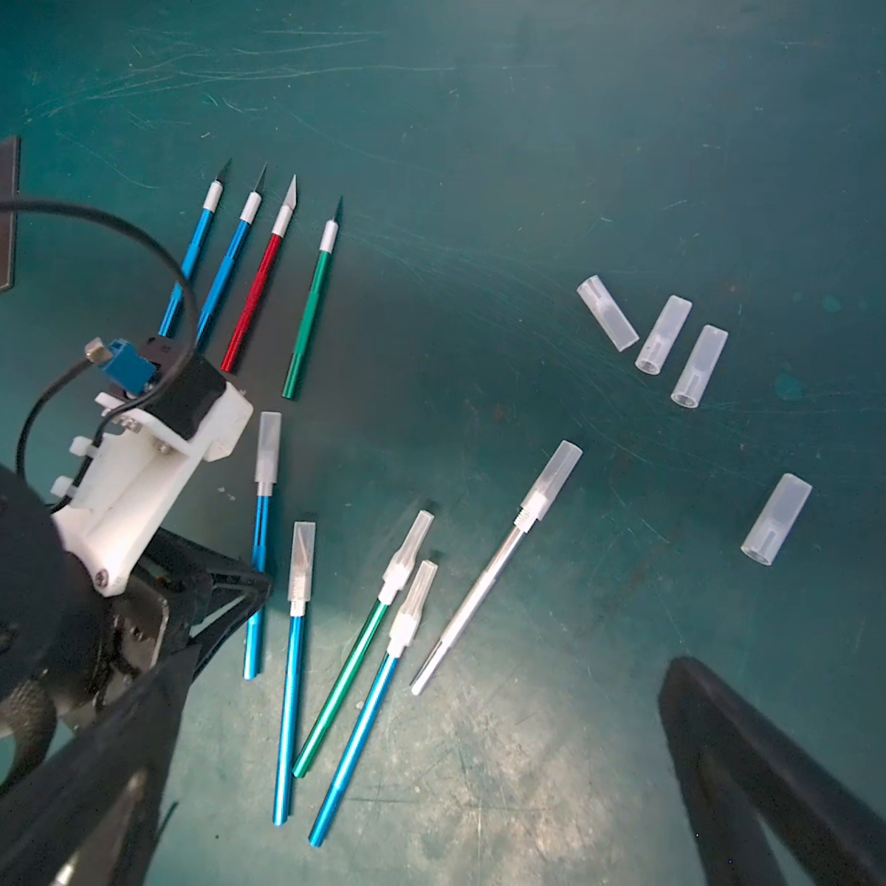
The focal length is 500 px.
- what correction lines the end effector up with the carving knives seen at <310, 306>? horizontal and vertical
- The offset is 6.6 centimetres to the left and 0.5 centimetres up.
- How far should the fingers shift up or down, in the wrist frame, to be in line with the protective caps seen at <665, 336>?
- A correction of 0.5 centimetres up.
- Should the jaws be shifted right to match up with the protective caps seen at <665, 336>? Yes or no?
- Yes.
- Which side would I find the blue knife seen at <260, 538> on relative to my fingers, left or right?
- The answer is left.
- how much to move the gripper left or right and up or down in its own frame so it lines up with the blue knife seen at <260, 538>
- The sideways and vertical offset from the gripper's axis to the blue knife seen at <260, 538> is 9.1 centimetres to the left and 10.4 centimetres down.
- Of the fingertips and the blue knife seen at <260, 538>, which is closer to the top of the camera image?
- The blue knife seen at <260, 538> is closer to the top edge than the fingertips.
